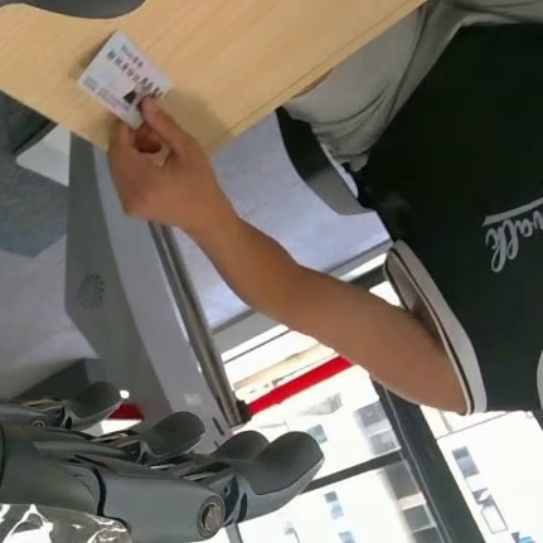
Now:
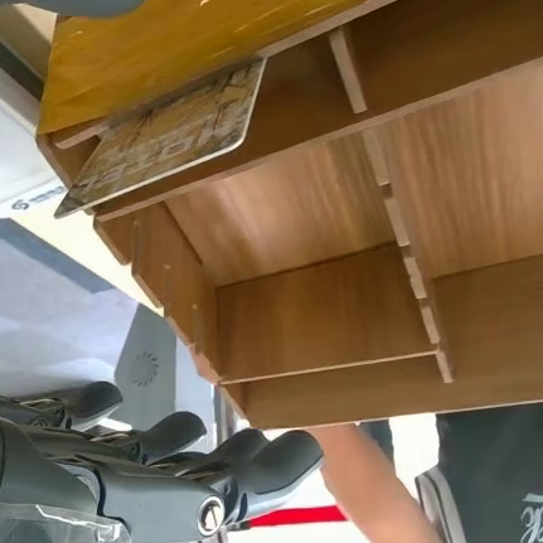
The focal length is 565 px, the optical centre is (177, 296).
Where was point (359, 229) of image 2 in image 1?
out of view
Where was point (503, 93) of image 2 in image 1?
out of view
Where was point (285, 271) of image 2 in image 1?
out of view
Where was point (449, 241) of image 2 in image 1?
out of view
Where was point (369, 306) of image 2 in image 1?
out of view
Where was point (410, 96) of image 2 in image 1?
out of view
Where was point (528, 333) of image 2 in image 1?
out of view
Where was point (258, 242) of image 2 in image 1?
out of view
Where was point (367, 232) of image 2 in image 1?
out of view
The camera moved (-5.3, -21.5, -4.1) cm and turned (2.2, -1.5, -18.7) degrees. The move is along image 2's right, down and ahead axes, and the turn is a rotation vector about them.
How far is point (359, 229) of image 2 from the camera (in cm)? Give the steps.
Match in image 1: out of view, so can't triangulate
Depth by eye ≈ 25.4 cm
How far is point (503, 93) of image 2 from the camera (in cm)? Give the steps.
Match in image 1: out of view, so can't triangulate
Depth by eye ≈ 19.8 cm
